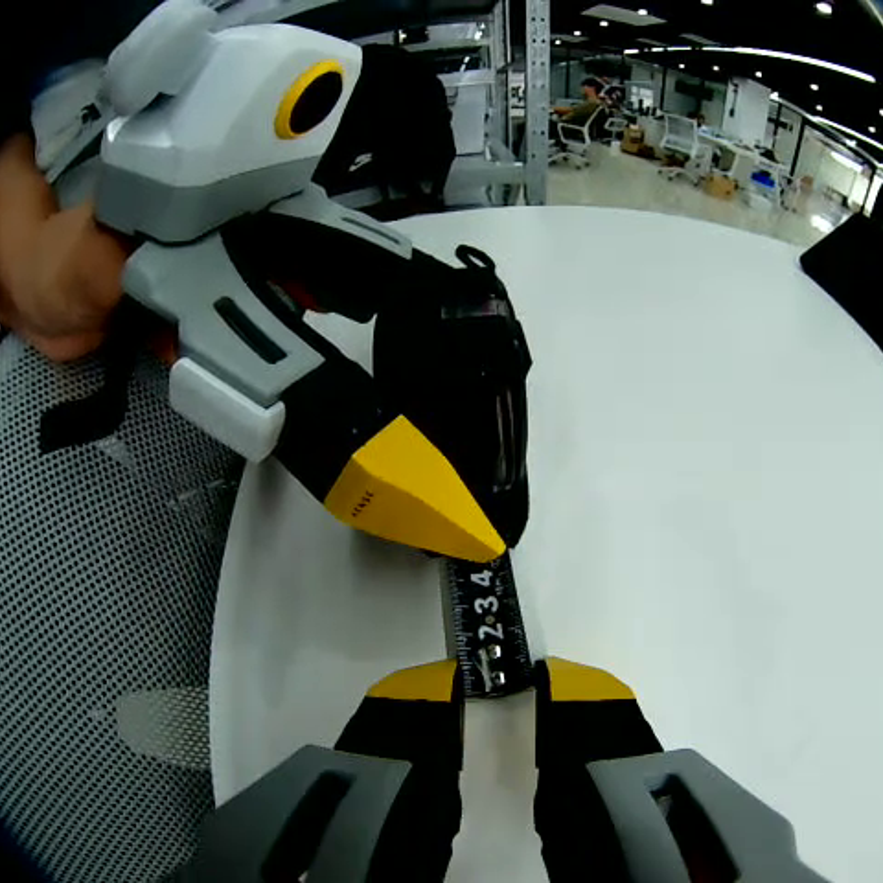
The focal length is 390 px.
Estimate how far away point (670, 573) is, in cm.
14.5
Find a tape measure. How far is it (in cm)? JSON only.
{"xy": [493, 657], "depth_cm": 10.7}
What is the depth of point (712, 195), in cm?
249.1
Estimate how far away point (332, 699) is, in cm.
11.8
